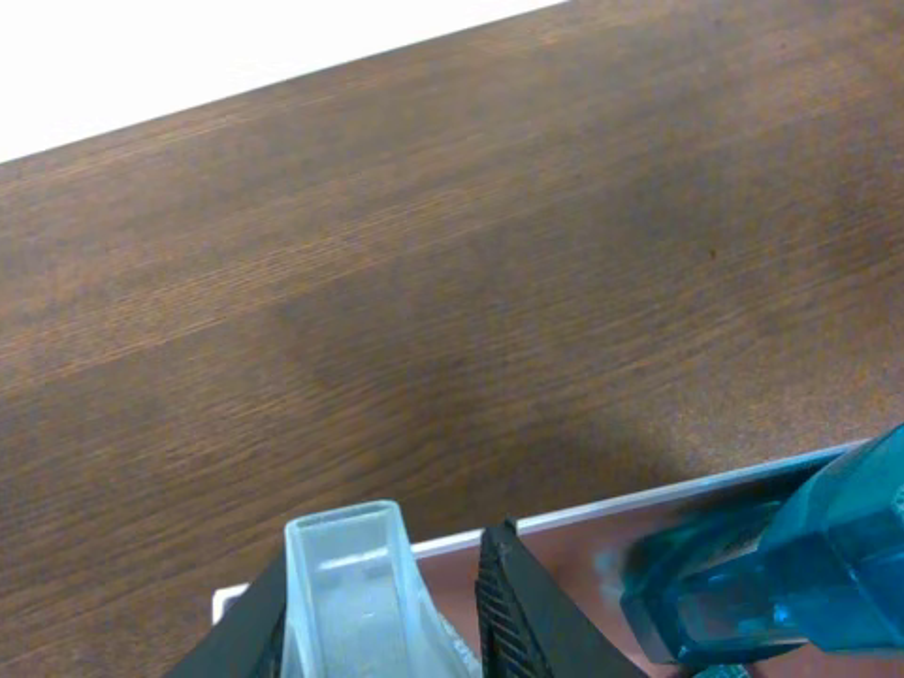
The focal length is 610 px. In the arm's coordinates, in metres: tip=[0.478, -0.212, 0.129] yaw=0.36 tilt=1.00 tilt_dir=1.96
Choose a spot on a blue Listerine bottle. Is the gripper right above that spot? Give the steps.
Blue Listerine bottle: pixel (861, 565)
Going straight down, the gripper lands at: (418, 639)
Error right in the image ≈ 0.078 m
Error up in the image ≈ 0.000 m
Image right, in the arm's axes = (cos(yaw), sin(yaw)) = (cos(0.36), sin(0.36)) = (0.936, 0.352)
Image up, in the arm's axes = (-sin(yaw), cos(yaw)) = (-0.352, 0.936)
Move = error right × image right + error up × image up = 0.078 × (0.936, 0.352) + 0.000 × (-0.352, 0.936) = (0.073, 0.027) m
Goal = tip + move = (0.478, -0.212) + (0.073, 0.027) = (0.551, -0.185) m
Distance to move = √(0.073² + 0.027²) = 0.078 m
Lined up (within 0.02 m)? 0.078 ≥ 0.02, so no
